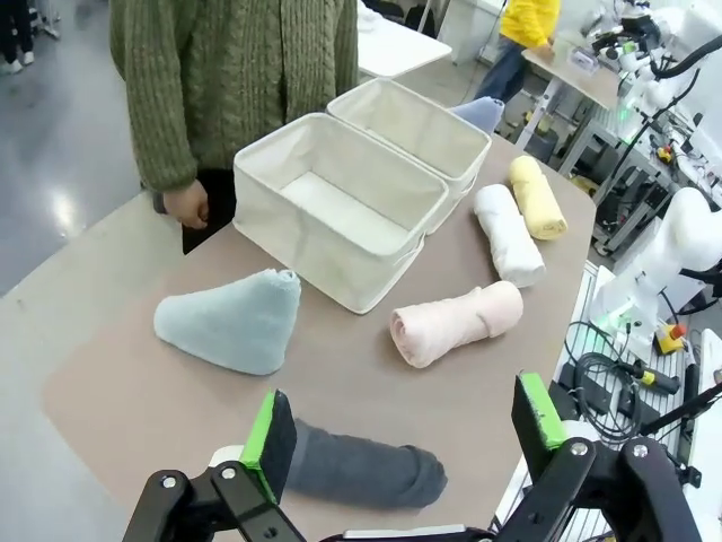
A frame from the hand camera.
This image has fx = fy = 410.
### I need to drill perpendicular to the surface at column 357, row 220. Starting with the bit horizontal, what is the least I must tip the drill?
89 deg

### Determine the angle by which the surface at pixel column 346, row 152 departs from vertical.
1 deg

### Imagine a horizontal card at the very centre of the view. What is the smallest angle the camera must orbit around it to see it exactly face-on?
39 deg

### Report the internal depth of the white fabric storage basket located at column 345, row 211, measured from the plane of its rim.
0.132 meters

